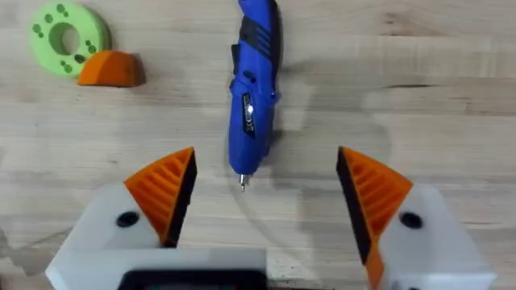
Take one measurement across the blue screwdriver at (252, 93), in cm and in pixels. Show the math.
True size ≈ 5.4 cm
Opposite edges: (230, 93), (278, 95)
Apparent size = √((278 − 230)² + (95 − 93)²) = 48 px
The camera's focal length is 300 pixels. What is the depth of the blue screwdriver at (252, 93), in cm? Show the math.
Depth = focal length × true size / apparent size = 300 × 5.4 / 48 = 33.8 cm
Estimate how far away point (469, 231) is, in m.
0.381
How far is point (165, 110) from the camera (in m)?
0.376
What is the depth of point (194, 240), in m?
0.401
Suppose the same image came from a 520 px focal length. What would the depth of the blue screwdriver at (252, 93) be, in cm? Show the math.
Depth = focal length × true size / apparent size = 520 × 5.4 / 48 = 58.5 cm
